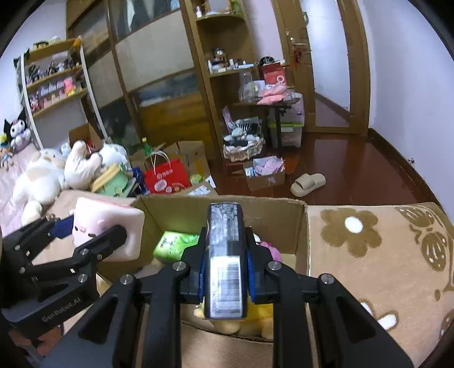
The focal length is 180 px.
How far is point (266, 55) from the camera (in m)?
1.23
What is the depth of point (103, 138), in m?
1.40
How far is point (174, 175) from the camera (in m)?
0.94
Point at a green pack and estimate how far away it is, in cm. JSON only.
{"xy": [174, 245], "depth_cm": 25.7}
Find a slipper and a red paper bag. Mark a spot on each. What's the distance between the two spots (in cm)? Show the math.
Slipper: at (308, 183), depth ≈ 91.6 cm
Red paper bag: at (166, 177), depth ≈ 92.1 cm
Offset across the image ≈ 79.1 cm
Depth offset = 92.1 − 91.6 = 0.5 cm
Distance = √(offset across the image² + depth offset²) = √(79.1² + 0.5²) = 79.1 cm
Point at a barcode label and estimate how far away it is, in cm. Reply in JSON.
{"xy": [226, 260], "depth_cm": 8.4}
